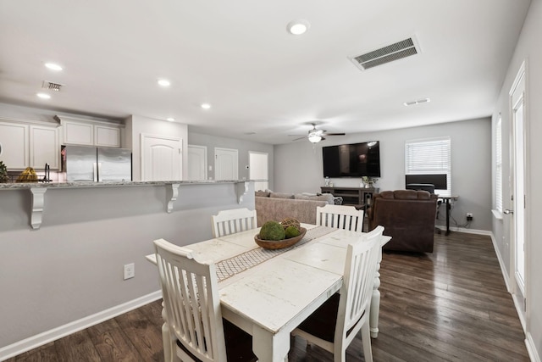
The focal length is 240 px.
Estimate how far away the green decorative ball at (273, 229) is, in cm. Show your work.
Edge pixels: (258, 232), (285, 232)
Real size ≈ 18.1 cm
Size in the image = 285 - 258 = 27 px
Depth = focal length · real size / size in the image = 240 · 18.1 / 27 = 160.9 cm
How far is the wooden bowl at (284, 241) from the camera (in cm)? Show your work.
Edge pixels: (254, 242), (305, 233)
Real size ≈ 34.5 cm
Size in the image = √((305 - 254)² + (242 - 233)²) = 52 px
Depth = focal length · real size / size in the image = 240 · 34.5 / 52 = 159.2 cm
